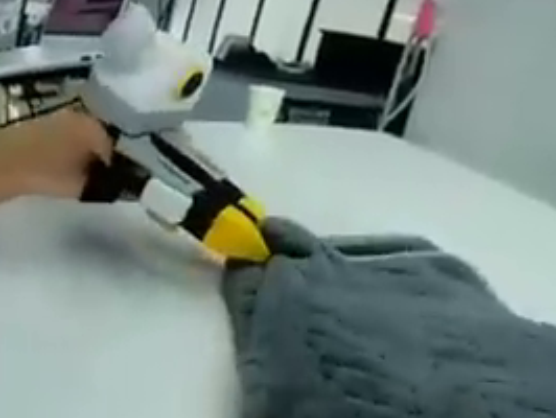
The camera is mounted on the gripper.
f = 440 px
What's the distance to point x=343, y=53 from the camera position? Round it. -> 354 centimetres
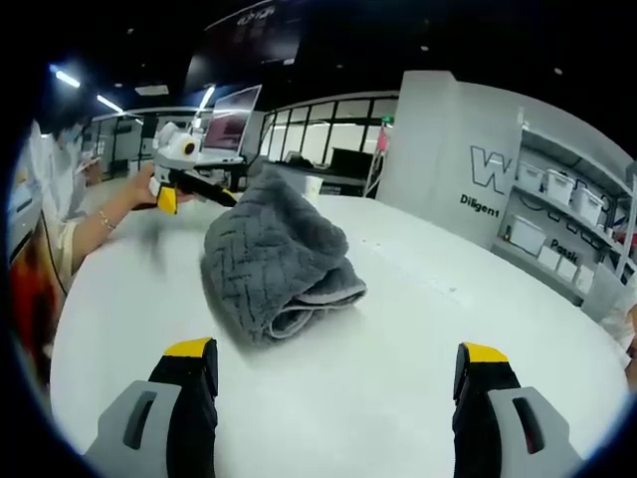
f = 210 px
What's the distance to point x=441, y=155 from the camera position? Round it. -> 216 centimetres
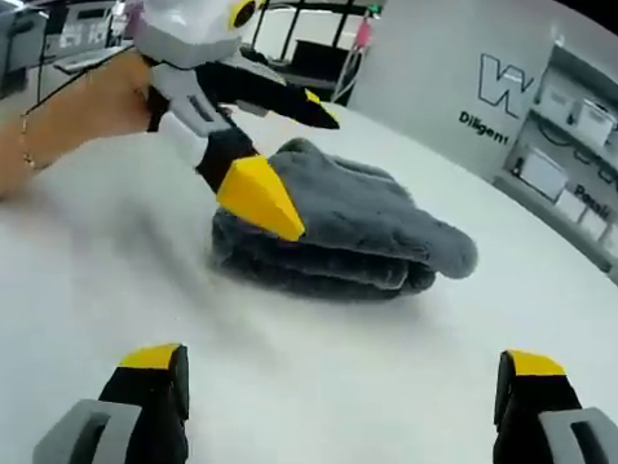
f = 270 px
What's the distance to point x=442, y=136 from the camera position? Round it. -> 224 centimetres
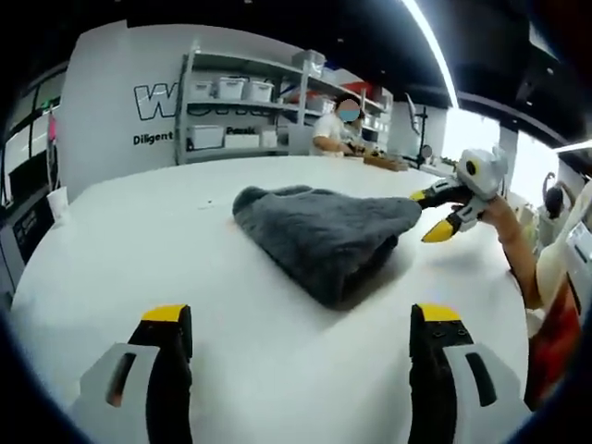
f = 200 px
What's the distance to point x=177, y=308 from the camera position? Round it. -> 9 centimetres
